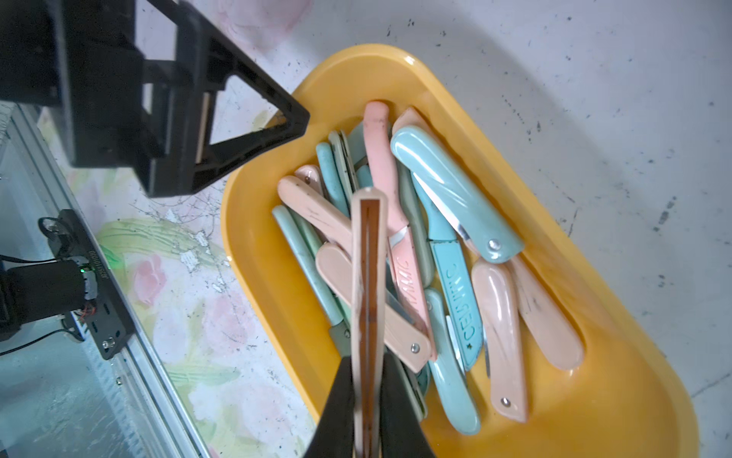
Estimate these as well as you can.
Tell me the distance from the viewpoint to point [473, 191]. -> 147 mm
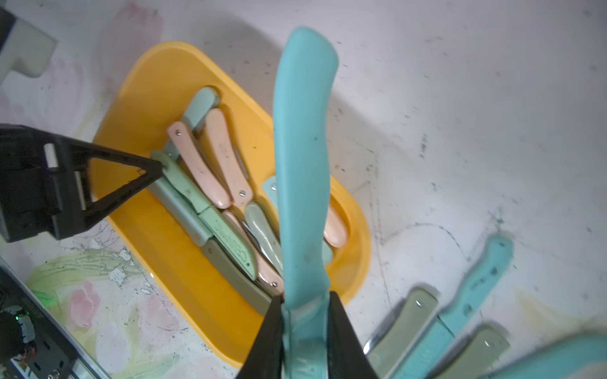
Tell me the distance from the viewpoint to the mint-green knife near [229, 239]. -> 217 mm
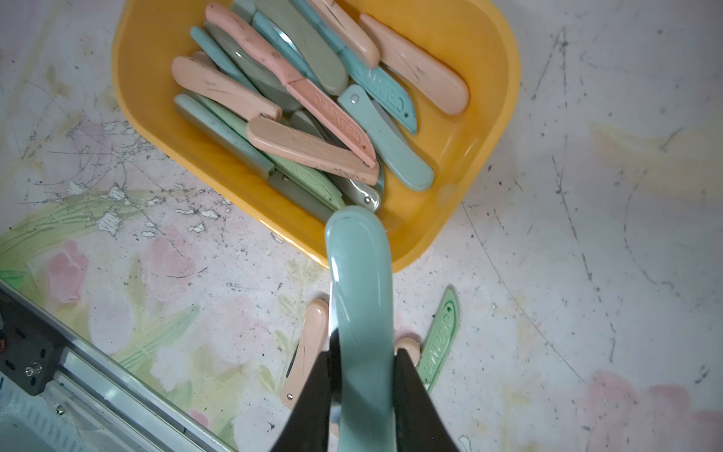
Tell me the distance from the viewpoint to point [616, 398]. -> 193 mm
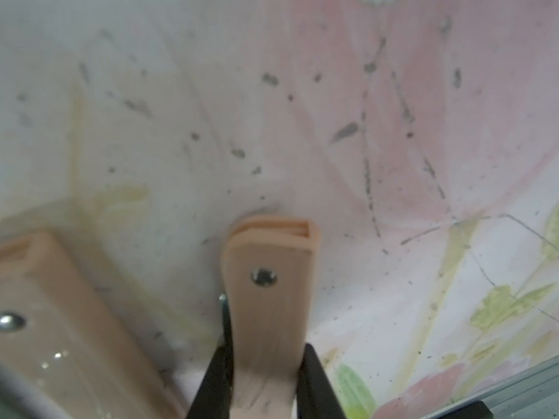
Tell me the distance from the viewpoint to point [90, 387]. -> 69 mm
